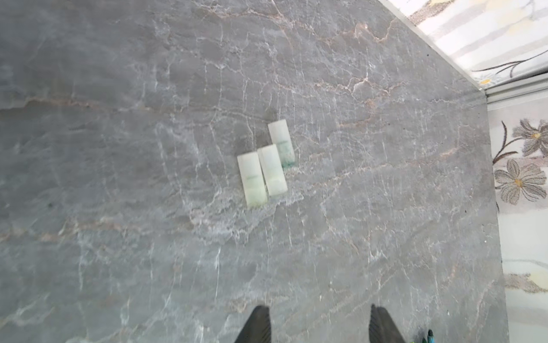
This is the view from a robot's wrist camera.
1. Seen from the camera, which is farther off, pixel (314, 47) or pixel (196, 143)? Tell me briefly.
The farther one is pixel (314, 47).
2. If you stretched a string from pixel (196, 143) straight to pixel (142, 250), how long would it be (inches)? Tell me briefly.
It comes to 2.7 inches.
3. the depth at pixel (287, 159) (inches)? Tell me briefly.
I'd say 9.2 inches.
